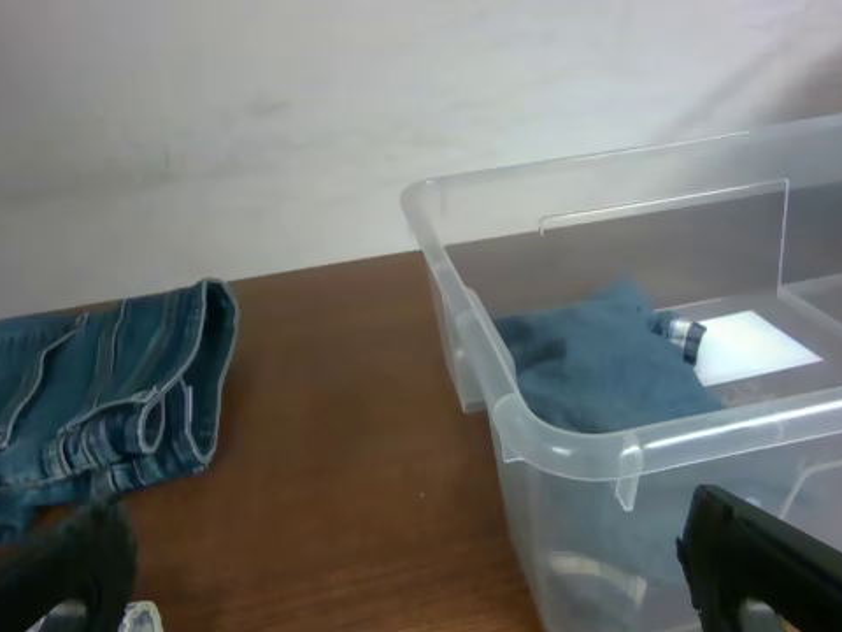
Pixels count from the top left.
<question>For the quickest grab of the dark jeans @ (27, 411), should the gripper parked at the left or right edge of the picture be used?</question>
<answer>left</answer>
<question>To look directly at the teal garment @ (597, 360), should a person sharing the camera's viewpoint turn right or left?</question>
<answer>right</answer>
